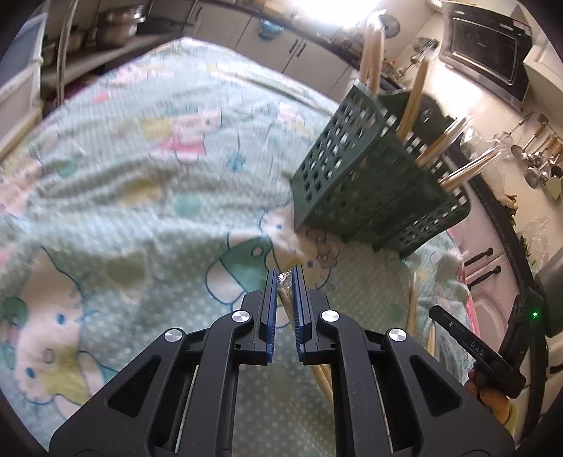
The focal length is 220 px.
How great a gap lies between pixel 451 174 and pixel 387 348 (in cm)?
24.1

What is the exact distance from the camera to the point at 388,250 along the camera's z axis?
0.246m

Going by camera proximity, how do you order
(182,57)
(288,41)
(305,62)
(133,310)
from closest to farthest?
(133,310) < (182,57) < (288,41) < (305,62)

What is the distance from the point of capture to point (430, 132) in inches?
7.14

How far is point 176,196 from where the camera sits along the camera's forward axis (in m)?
0.149

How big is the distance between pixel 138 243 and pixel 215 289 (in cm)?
5.4

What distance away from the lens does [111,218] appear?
11.0 centimetres

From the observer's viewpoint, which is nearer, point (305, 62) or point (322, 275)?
point (322, 275)

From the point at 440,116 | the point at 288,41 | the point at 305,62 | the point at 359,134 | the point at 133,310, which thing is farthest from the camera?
the point at 305,62

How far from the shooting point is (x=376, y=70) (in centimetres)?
13.3

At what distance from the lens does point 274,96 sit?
1.153 ft

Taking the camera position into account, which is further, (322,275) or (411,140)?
(411,140)

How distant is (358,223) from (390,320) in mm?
103

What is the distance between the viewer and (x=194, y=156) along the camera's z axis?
17.7 cm

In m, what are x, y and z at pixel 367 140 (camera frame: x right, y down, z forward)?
(0.056, -0.054, 0.125)

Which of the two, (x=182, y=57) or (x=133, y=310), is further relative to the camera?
(x=182, y=57)

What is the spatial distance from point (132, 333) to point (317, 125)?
38.6 centimetres

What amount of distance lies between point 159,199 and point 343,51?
2059 millimetres

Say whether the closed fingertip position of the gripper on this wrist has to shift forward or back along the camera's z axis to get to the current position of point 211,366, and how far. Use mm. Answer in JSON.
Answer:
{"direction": "back", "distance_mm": 79}

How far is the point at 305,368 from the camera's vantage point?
121 mm

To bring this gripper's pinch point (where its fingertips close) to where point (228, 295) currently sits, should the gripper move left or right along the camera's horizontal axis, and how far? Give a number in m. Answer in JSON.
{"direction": "left", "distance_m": 0.032}

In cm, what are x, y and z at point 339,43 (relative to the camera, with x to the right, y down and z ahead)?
(53.7, -165.0, 141.3)

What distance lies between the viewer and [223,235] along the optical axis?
5.49 inches

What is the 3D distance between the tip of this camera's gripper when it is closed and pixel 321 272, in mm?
55

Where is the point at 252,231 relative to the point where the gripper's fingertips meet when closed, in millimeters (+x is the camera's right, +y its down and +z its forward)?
(-20, -30, 25)

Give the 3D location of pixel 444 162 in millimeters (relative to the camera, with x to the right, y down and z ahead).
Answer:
(210, -80, 212)

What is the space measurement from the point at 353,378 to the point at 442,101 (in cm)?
180.9
